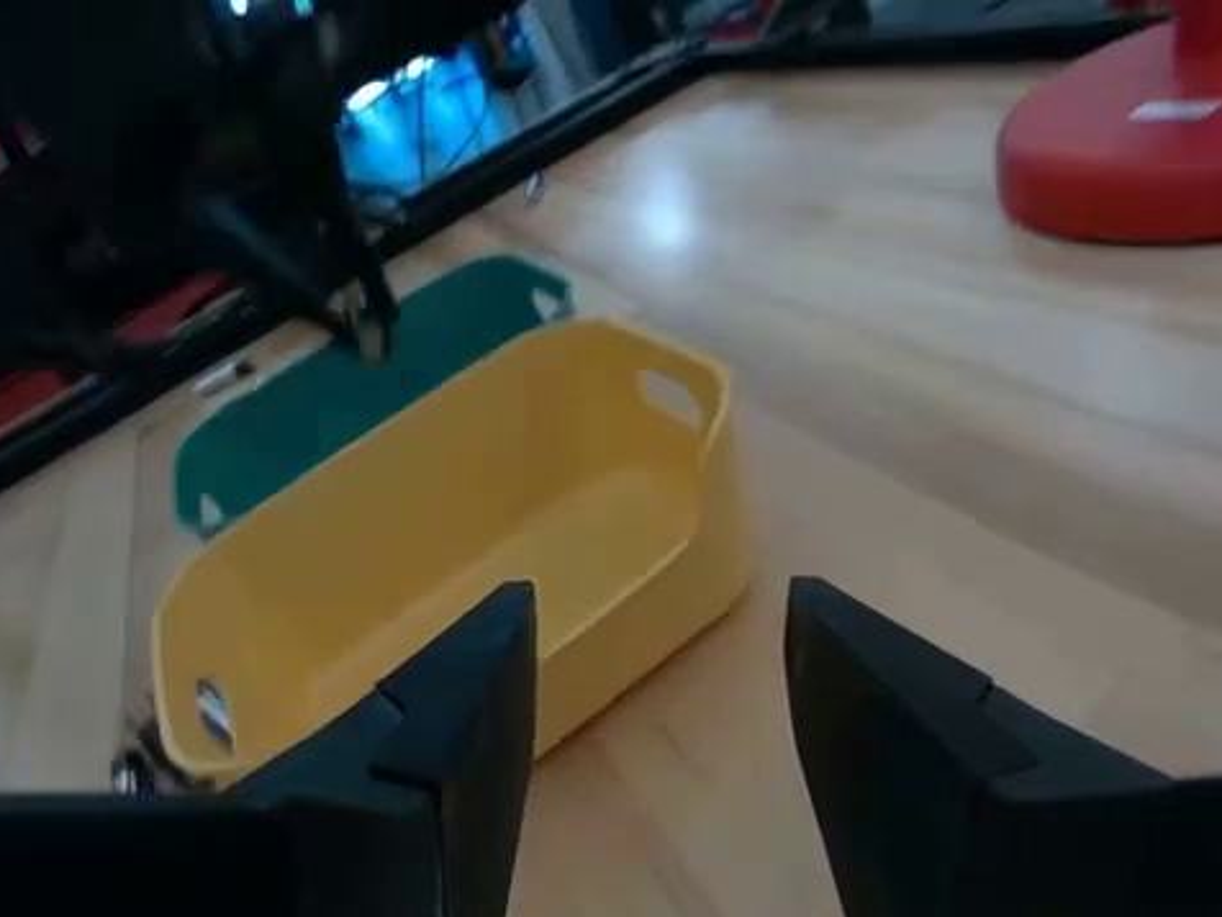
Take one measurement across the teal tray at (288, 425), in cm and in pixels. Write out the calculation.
True span ≈ 15.9 cm
Edge pixels: (174, 498), (541, 270)
Span in the image = √((541 - 174)² + (498 - 270)²) = 432 px
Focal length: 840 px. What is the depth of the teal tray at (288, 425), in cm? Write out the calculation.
Distance from the camera = focal length · true span / span in the image = 840 · 15.9 / 432 = 30.9 cm
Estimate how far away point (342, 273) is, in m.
0.287
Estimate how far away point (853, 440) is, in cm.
26.0
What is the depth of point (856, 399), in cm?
27.6
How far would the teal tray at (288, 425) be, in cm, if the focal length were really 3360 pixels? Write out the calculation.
Distance from the camera = focal length · true span / span in the image = 3360 · 15.9 / 432 = 123.7 cm
